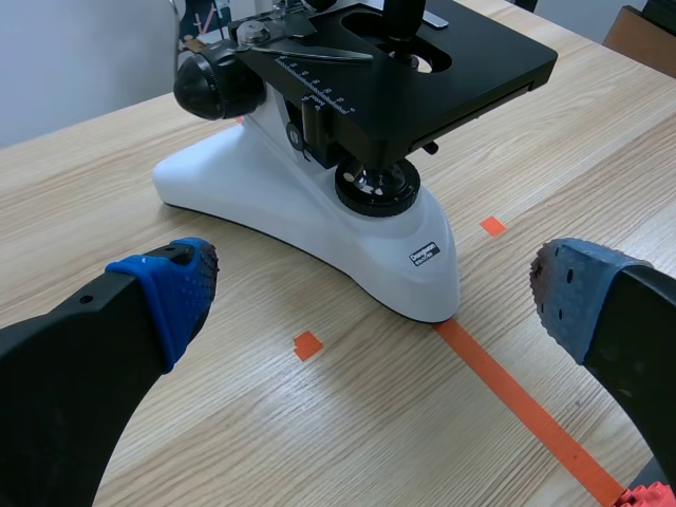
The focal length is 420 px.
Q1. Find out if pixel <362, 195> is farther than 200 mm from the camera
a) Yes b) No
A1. a

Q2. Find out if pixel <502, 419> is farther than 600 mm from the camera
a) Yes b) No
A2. b

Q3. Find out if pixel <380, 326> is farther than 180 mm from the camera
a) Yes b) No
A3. a

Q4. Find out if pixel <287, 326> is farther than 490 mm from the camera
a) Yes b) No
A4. b

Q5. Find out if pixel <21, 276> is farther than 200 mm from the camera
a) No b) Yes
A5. b

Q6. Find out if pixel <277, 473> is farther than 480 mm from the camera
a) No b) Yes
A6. a

